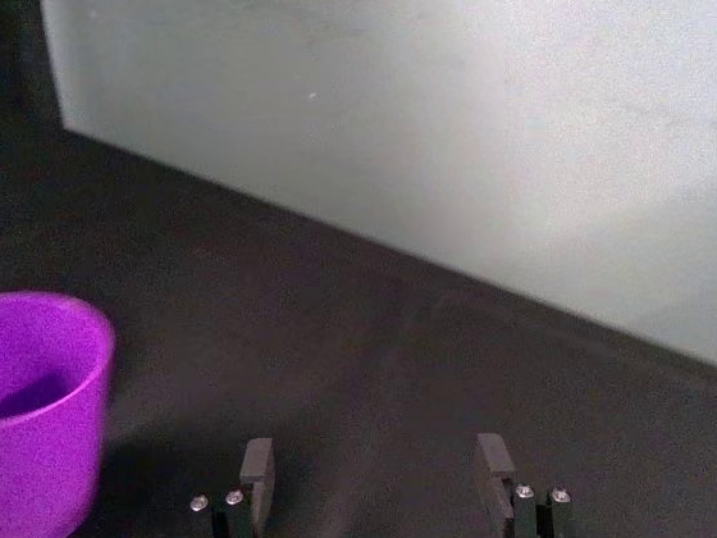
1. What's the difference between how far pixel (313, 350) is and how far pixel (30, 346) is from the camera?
I'd say 13.6 centimeters.
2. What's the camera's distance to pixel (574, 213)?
Approximately 69.4 centimeters.
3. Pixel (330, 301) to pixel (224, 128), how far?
Roughly 54.6 centimeters in a straight line.
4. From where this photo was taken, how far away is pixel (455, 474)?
The depth is 27.4 centimeters.
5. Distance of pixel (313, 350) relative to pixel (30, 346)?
Around 16.9 centimeters.
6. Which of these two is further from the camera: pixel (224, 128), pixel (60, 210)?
It's pixel (224, 128).
